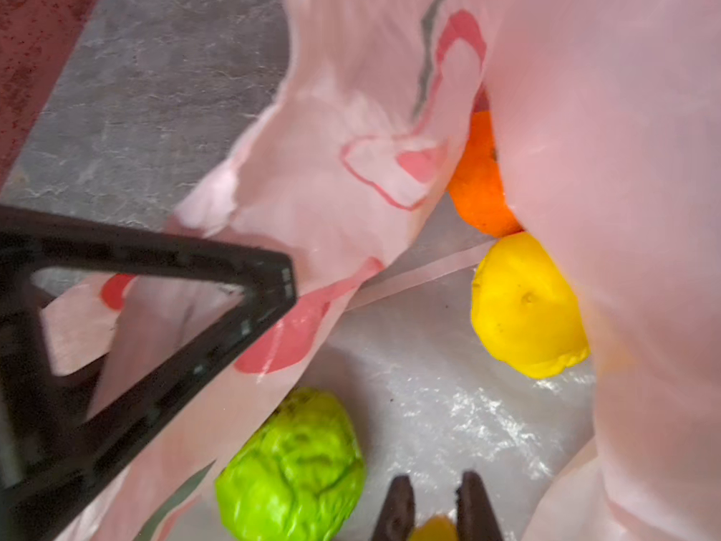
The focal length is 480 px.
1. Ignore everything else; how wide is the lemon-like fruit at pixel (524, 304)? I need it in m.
It measures about 0.045 metres.
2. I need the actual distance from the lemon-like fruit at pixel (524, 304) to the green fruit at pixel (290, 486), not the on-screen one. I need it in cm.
Somewhere around 13.6 centimetres.
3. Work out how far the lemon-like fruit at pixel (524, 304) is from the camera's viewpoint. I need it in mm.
The depth is 212 millimetres.
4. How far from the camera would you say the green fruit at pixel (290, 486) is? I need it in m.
Its depth is about 0.228 metres.
